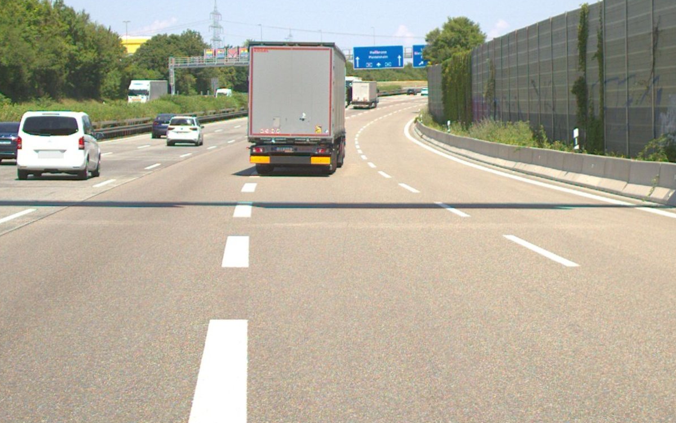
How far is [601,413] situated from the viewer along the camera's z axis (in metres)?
10.6

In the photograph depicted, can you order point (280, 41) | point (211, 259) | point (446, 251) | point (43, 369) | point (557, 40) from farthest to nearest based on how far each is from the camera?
point (557, 40)
point (280, 41)
point (446, 251)
point (211, 259)
point (43, 369)

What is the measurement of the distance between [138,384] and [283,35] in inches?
1781

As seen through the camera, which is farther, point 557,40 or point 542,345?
point 557,40

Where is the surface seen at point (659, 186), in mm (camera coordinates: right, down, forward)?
(7122, -549, 42659)

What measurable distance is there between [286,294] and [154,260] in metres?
4.61

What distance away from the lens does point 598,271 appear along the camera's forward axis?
20914mm

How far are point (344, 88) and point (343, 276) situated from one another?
120 ft

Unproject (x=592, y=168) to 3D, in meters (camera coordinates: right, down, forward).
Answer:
(6.97, -1.15, 52.75)

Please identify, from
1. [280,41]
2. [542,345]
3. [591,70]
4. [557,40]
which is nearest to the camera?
[542,345]

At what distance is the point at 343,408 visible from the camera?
10631mm

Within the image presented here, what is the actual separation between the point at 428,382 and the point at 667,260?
11.6m

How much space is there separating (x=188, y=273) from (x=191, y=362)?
7.50m

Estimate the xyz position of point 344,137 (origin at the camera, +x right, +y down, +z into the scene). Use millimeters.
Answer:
(178, -2141, 56427)

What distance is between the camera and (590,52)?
66.3 metres

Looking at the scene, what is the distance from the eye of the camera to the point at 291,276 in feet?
64.1

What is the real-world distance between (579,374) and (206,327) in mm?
3665

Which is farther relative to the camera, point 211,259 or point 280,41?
point 280,41

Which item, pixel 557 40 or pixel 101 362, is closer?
pixel 101 362

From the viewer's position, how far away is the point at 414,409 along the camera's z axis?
34.8 feet

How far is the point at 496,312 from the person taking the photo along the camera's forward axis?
1631 centimetres

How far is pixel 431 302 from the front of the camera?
17148 mm

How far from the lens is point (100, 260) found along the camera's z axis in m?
21.8
